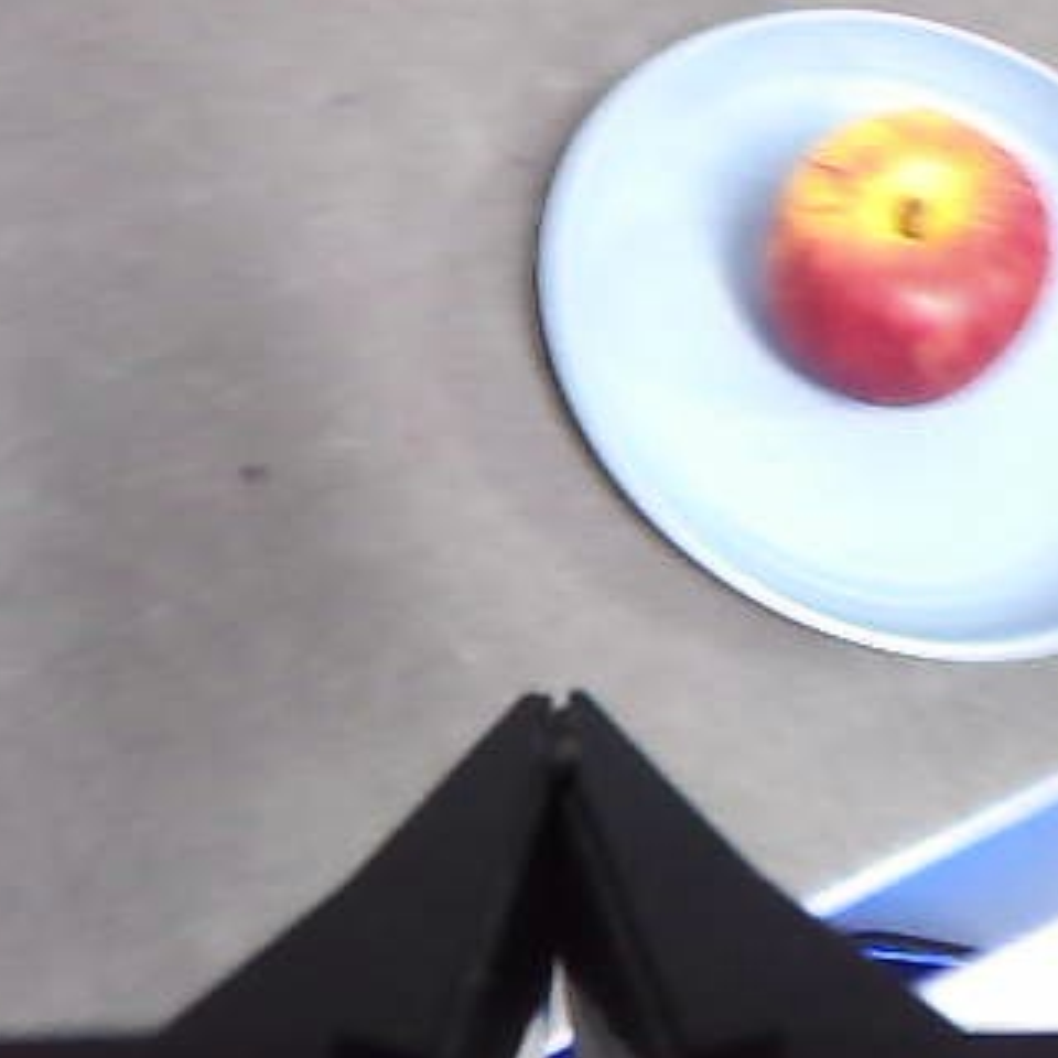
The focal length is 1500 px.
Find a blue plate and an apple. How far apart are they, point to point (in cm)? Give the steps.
Blue plate: pixel (1039, 510), depth ≈ 40.6 cm
Apple: pixel (907, 262), depth ≈ 37.8 cm
Offset in the image plane ≈ 7.7 cm
Depth offset = 40.6 - 37.8 = 2.8 cm
Distance = √(offset in the image plane² + depth offset²) = √(7.7² + 2.8²) = 8.2 cm
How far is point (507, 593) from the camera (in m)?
0.380
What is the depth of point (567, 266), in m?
0.399
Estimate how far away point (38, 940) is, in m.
0.331
